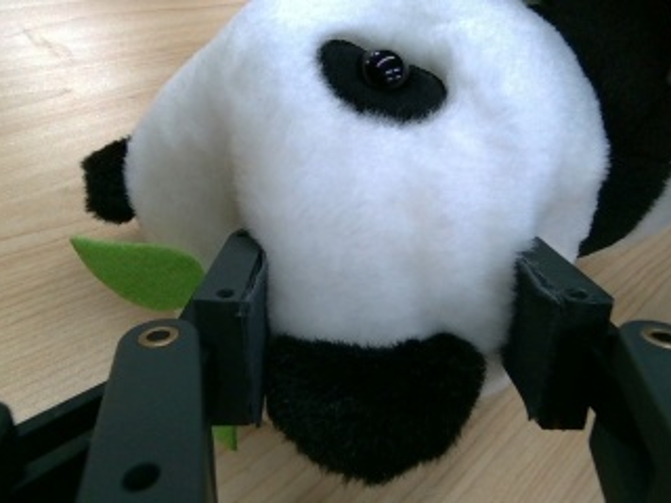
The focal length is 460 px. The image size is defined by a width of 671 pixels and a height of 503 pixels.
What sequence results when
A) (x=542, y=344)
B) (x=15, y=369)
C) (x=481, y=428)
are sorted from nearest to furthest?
1. (x=542, y=344)
2. (x=15, y=369)
3. (x=481, y=428)

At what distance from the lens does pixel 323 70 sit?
3.34 inches

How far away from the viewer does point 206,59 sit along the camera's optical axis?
95 millimetres

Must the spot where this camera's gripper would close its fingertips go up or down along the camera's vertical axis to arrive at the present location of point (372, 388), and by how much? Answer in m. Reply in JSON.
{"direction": "down", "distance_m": 0.022}

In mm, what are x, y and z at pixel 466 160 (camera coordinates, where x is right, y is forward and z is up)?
(24, 82, 16)

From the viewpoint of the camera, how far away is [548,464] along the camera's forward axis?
0.165 meters

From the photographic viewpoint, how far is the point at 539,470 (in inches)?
6.42

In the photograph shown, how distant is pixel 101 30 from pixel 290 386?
24.3 cm

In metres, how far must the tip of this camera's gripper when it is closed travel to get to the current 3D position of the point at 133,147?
0.071

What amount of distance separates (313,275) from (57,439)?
47 millimetres

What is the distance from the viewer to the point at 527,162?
0.083 m

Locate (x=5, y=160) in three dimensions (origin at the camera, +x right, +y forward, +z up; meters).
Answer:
(-0.131, 0.178, 0.036)

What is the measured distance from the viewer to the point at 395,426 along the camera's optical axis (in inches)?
3.07

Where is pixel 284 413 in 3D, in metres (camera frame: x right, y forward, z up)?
(-0.009, 0.081, -0.029)

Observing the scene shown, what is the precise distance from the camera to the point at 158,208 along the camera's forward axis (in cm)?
12.2

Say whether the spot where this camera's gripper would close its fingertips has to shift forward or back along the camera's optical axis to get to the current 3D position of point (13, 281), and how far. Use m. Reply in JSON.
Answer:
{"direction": "forward", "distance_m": 0.041}

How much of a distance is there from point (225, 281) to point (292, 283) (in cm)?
1.4

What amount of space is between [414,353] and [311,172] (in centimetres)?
3.8

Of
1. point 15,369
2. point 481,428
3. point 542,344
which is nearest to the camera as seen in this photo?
point 542,344

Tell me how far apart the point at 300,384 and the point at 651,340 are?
5.5 cm

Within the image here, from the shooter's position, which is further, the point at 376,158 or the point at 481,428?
the point at 481,428

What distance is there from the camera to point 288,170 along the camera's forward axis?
0.272 ft

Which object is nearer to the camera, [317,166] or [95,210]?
[317,166]

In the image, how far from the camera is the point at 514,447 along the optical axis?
0.544 ft

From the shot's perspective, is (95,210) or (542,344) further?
(95,210)

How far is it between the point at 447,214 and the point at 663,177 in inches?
3.31

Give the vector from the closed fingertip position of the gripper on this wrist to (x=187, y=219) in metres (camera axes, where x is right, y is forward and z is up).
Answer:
(-0.046, 0.002, 0.010)
